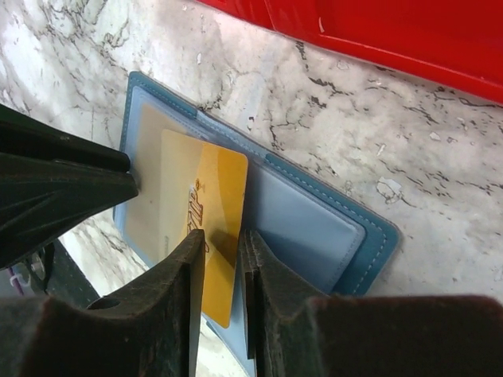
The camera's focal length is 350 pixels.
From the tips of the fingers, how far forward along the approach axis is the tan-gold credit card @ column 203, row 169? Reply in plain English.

Along the tool axis, the tan-gold credit card @ column 203, row 169 sits beyond the tool tip by 0.026 metres.

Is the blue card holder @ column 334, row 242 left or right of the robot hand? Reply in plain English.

For alignment with the blue card holder @ column 334, row 242, the direction of travel is right.

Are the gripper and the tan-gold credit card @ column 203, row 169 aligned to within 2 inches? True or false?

True.

